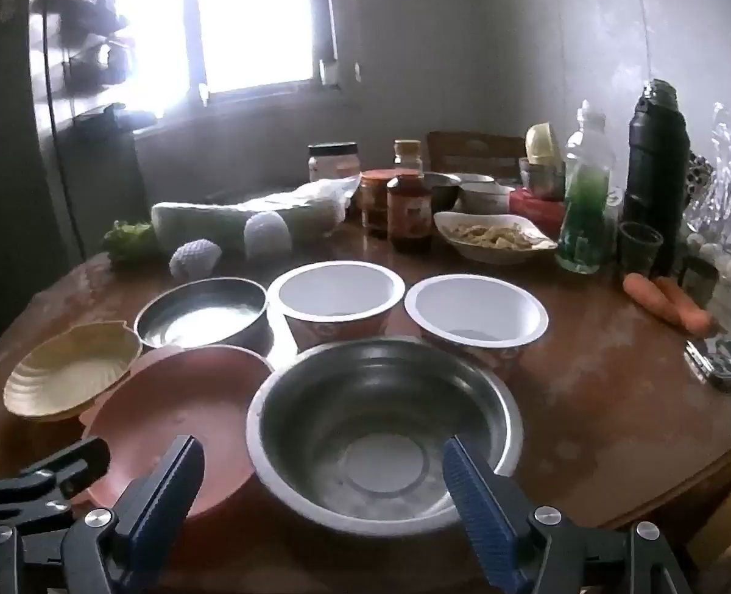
estimated depth of the surface at (x=641, y=387): 10.0 inches
the surface at (x=466, y=149) depth: 52.0 inches
range to the surface at (x=192, y=339): 13.0 inches
shallower of the surface at (x=249, y=29) and the surface at (x=435, y=390): the surface at (x=435, y=390)
